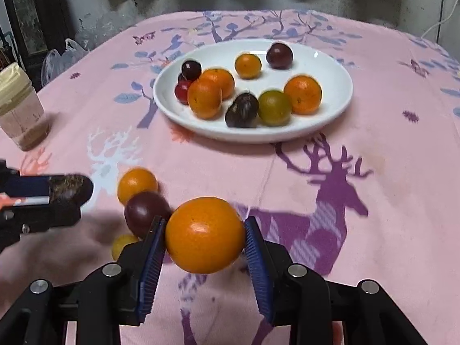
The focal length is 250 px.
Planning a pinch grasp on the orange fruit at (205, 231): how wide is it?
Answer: 3.6 cm
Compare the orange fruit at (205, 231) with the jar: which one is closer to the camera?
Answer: the orange fruit
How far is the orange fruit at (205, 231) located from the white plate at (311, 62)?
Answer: 32.5 cm
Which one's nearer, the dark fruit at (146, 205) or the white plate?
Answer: the dark fruit
